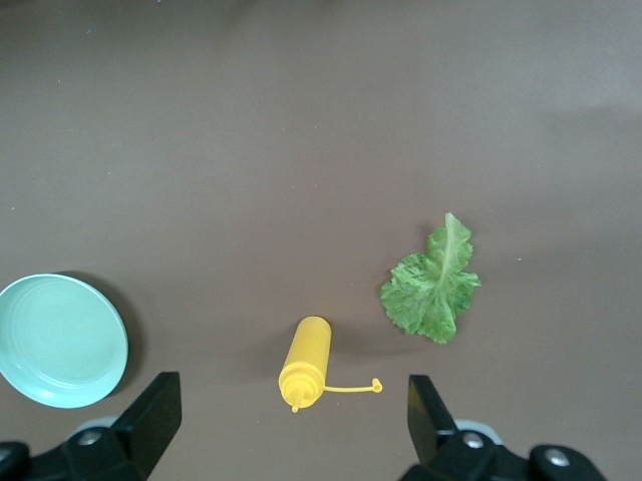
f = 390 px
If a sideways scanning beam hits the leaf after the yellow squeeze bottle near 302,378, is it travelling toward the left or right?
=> Right.
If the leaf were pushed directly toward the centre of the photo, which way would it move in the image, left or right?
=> Left.
